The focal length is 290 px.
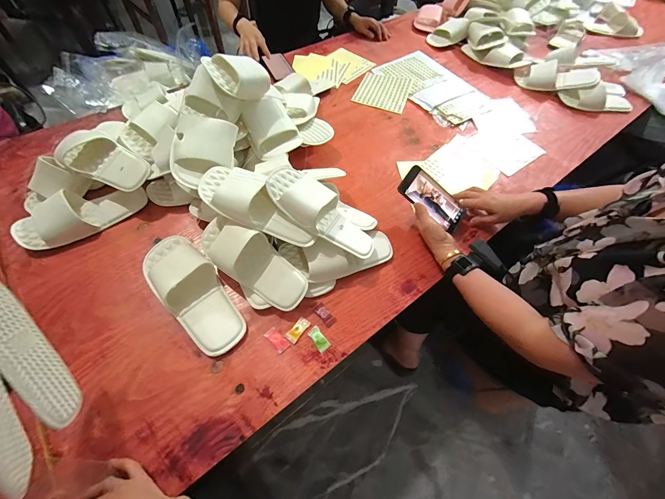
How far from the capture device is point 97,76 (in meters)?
0.971

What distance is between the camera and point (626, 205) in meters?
0.458

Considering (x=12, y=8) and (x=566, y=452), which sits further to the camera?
(x=12, y=8)

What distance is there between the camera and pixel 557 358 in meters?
0.414

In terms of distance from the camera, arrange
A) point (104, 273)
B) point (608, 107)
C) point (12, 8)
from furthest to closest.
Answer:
1. point (12, 8)
2. point (608, 107)
3. point (104, 273)

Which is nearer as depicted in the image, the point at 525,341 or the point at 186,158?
the point at 525,341

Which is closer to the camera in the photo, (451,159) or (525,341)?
(525,341)

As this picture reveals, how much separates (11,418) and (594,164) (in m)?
1.716

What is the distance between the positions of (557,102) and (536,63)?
0.143 m

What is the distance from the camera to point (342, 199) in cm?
67.9

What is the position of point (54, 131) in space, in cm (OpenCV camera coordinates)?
(-67.8, -28.8, 71.0)

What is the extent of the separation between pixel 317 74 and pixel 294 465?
1.154 metres

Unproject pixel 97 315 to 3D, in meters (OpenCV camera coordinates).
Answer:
(-0.408, 0.115, 0.507)

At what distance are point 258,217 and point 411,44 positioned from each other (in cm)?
93.7

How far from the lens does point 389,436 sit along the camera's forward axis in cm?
85.6

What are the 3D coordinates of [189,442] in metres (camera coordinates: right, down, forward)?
(-0.213, 0.287, 0.434)

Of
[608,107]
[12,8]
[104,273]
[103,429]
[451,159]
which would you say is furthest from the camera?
[12,8]

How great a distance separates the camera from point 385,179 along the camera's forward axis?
0.722m

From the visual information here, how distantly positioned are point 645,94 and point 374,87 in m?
0.843

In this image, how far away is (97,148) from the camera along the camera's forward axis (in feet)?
1.992

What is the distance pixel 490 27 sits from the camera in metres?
0.980

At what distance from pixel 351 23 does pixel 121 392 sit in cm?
126.6

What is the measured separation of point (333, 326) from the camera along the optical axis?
0.534 metres
